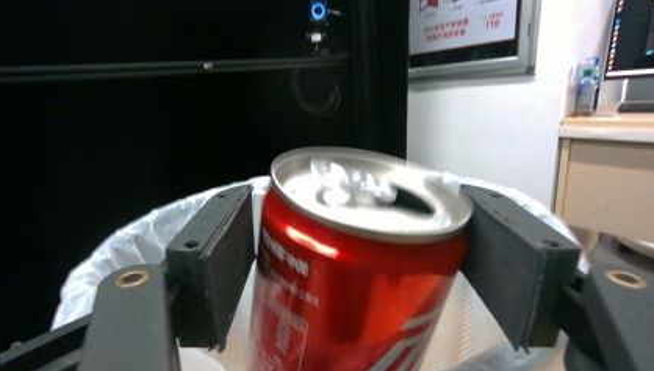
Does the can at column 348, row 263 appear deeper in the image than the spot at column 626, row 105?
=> no
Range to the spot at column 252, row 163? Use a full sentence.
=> From the viewpoint of this photo, the spot at column 252, row 163 is 4.6 ft away.
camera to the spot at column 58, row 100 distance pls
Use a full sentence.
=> The spot at column 58, row 100 is at a depth of 3.2 ft.
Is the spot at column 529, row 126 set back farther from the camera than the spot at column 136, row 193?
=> yes
